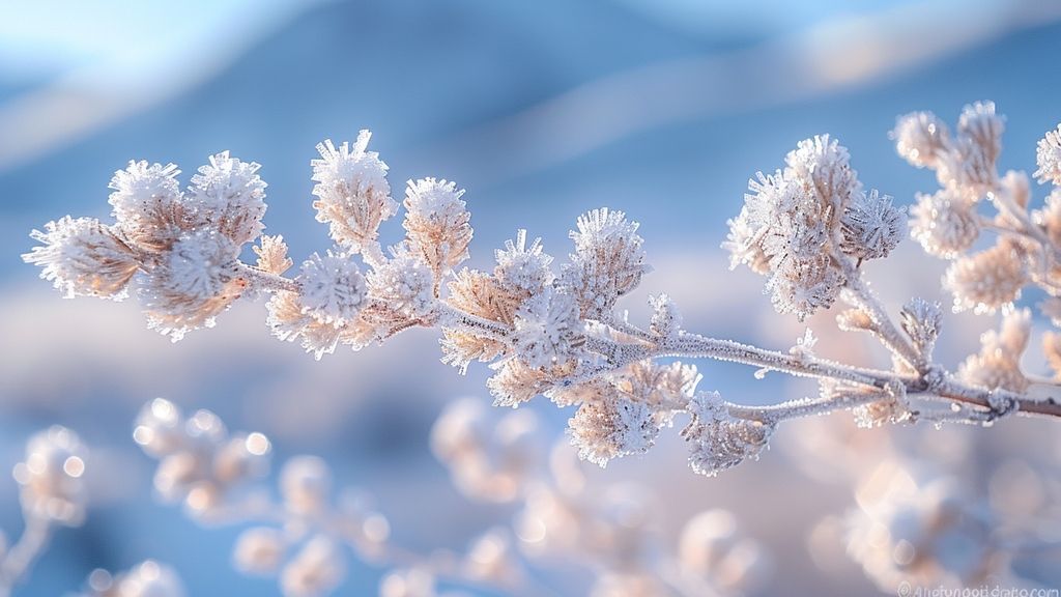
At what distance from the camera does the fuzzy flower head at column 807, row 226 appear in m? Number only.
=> 0.094
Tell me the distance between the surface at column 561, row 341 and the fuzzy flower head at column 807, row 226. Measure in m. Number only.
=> 0.023
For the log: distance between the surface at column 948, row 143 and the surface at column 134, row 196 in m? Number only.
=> 0.066
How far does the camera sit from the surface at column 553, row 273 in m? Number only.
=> 0.096
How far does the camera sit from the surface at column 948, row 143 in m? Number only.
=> 0.092
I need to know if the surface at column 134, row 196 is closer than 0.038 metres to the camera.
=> No
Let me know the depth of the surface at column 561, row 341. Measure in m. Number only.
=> 0.090
